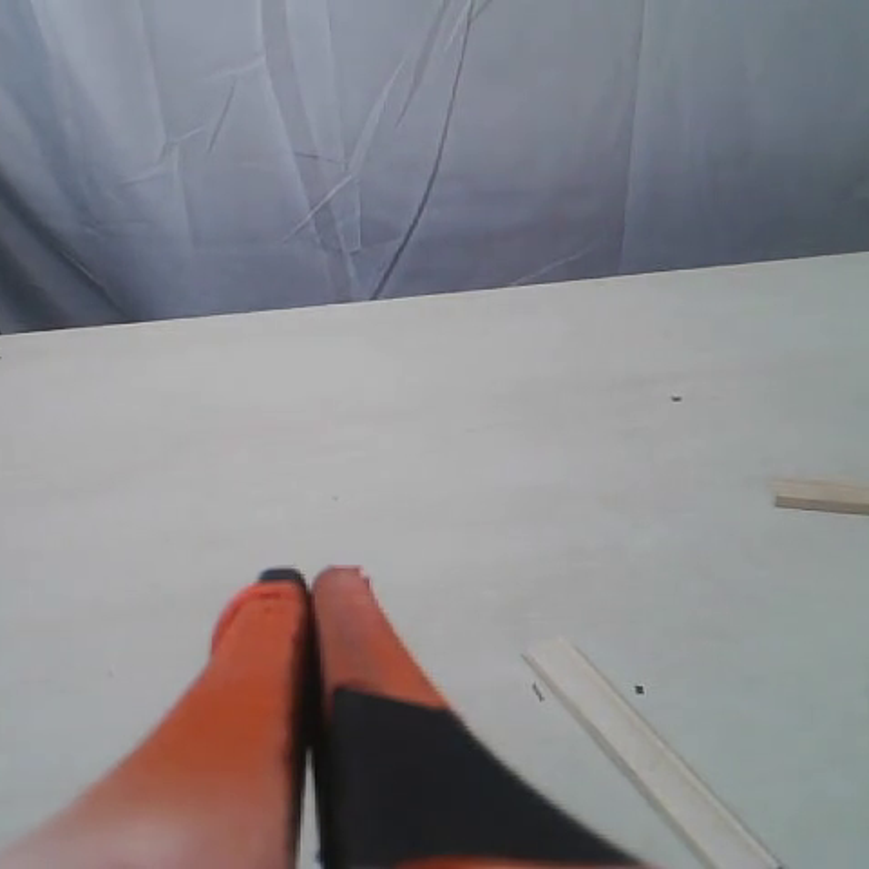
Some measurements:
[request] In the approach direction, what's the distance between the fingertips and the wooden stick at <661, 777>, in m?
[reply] 0.149
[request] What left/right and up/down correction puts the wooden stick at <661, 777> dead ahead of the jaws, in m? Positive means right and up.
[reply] 0.124, -0.166
